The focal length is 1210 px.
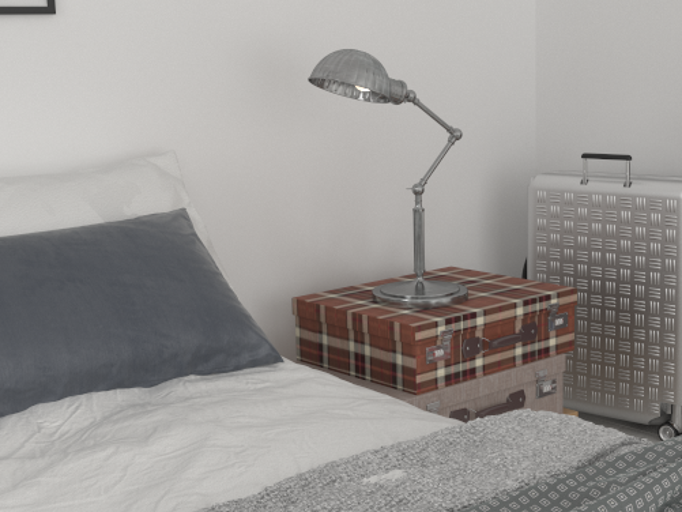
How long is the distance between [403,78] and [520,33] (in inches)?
23.0

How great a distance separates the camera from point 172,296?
2.66 metres

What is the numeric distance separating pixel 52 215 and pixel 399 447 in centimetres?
114

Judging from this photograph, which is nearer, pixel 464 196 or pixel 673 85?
pixel 673 85

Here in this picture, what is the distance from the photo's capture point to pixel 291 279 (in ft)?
12.1

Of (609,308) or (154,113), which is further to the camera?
(609,308)

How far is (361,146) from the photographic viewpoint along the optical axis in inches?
150

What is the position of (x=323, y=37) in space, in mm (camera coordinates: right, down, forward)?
(-54, -667, 3672)

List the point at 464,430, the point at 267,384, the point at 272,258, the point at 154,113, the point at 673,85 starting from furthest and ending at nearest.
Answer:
1. the point at 673,85
2. the point at 272,258
3. the point at 154,113
4. the point at 267,384
5. the point at 464,430

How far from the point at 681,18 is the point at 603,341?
106 centimetres

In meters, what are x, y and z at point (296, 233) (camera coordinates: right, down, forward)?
(-0.14, -0.07, 3.69)

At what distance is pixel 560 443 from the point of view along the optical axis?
83.2 inches

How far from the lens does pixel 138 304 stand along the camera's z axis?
2.60m

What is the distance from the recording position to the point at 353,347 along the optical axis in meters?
3.28

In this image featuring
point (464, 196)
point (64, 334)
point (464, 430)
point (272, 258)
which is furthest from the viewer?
point (464, 196)

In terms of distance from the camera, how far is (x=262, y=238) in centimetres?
361

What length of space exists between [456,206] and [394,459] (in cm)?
216

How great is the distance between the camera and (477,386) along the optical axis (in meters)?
3.24

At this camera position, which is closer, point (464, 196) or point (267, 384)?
point (267, 384)

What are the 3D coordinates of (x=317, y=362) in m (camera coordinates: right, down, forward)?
(-0.06, 0.30, 3.41)

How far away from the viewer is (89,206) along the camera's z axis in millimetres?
2895

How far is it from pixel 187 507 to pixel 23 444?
0.51m

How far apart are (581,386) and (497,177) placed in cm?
80
